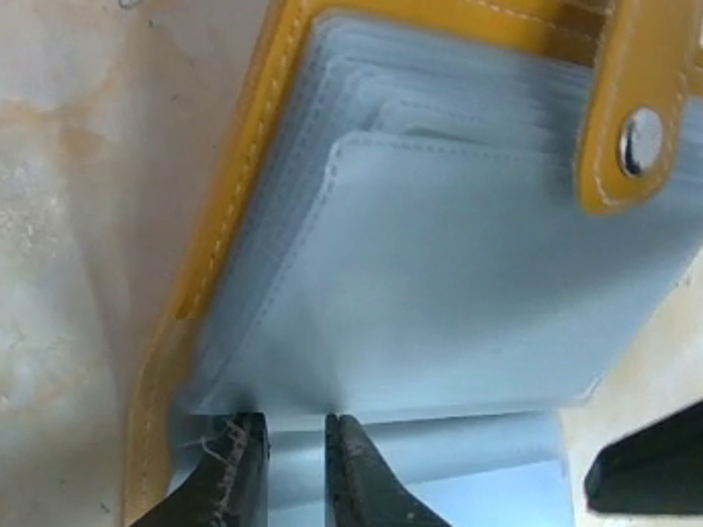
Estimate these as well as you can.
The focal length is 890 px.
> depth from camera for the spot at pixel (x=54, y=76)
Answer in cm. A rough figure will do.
13cm
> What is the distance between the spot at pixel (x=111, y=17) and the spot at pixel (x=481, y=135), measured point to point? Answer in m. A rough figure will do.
0.06m
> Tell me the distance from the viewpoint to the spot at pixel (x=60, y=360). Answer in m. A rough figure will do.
0.13m
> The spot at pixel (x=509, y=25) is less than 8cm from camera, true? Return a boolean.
False
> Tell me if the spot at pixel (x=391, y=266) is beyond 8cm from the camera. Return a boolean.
True
